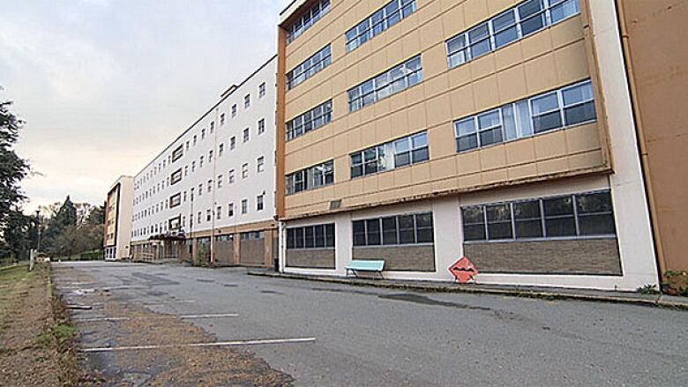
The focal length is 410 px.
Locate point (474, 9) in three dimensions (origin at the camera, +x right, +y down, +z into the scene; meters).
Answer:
(4.99, -7.07, 15.90)

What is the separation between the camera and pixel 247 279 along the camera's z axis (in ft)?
71.3

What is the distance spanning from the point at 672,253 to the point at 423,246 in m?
8.08

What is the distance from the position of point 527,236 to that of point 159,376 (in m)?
11.8

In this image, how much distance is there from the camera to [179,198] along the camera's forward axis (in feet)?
170

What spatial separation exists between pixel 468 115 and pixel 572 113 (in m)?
3.72

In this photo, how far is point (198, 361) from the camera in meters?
5.80

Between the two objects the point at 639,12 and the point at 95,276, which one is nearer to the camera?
the point at 639,12

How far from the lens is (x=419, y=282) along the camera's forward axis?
15875 millimetres

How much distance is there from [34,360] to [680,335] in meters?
9.71

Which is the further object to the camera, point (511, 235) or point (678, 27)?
point (511, 235)

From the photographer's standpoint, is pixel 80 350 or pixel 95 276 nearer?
pixel 80 350

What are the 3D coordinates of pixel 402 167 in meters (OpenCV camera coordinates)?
(2.54, -1.15, 17.98)

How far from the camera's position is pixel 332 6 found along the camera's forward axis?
23.6 m

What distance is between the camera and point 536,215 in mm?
13398

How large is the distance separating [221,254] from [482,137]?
2840 cm

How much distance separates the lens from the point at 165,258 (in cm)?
5216

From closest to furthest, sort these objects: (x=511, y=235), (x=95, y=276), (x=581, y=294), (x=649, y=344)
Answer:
(x=649, y=344), (x=581, y=294), (x=511, y=235), (x=95, y=276)

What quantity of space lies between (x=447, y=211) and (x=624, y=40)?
771cm

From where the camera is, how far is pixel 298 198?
80.5 feet

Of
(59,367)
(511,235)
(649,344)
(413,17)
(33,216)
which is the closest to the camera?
(59,367)

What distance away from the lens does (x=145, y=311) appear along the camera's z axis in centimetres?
1080

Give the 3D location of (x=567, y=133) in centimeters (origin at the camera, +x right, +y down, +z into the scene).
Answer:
(691, -185, 1281)
